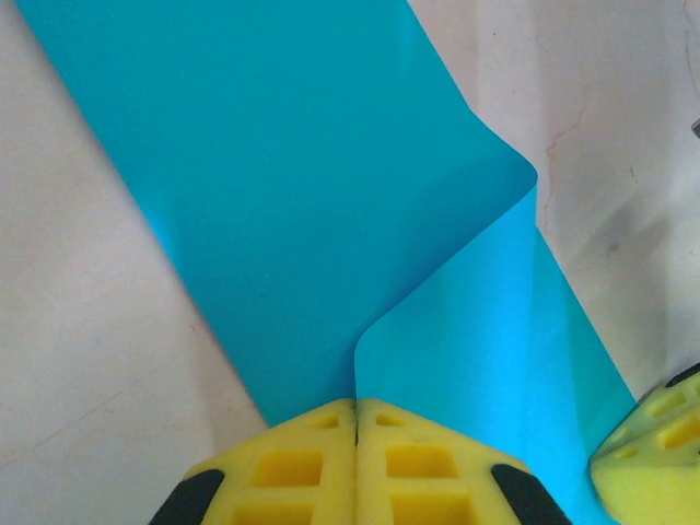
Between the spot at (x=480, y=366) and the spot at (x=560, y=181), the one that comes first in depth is the spot at (x=480, y=366).
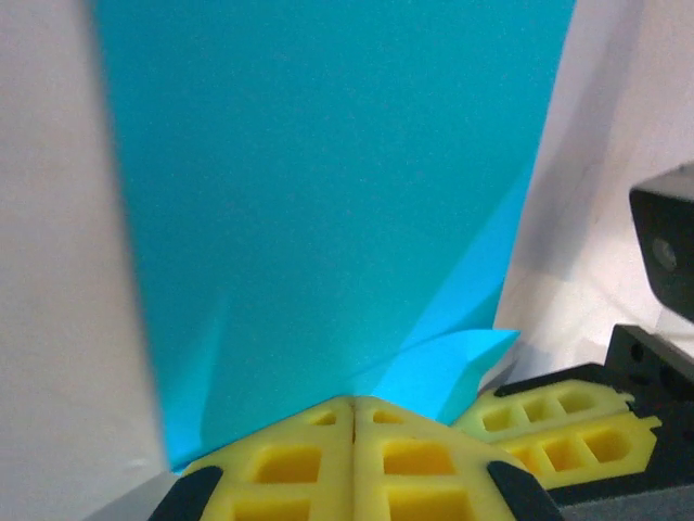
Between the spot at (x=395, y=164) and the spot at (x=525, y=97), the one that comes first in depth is the spot at (x=395, y=164).
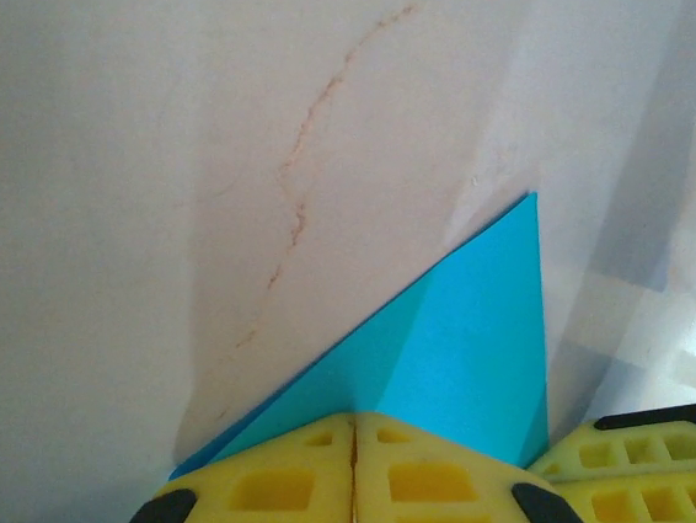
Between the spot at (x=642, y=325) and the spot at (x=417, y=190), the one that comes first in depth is the spot at (x=417, y=190).
